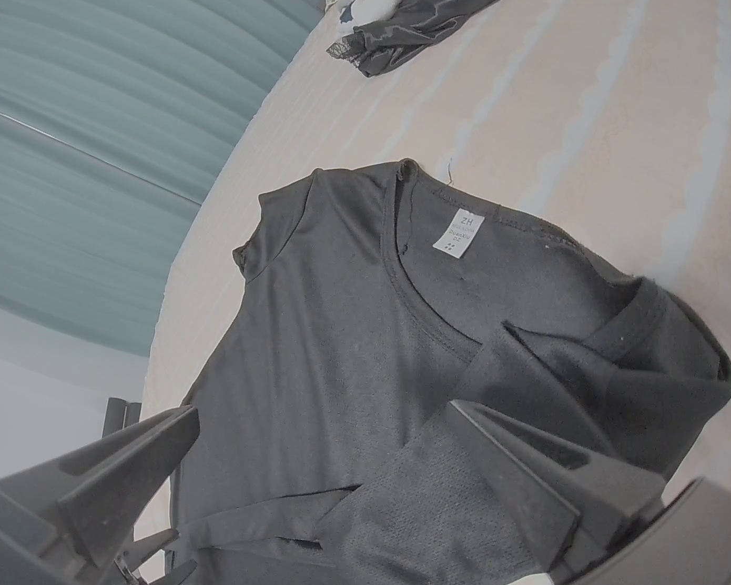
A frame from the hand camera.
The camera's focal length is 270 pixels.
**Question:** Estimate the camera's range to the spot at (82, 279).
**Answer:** 1.321m

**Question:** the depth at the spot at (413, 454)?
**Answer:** 0.137m

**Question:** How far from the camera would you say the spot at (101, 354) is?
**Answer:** 1.704m

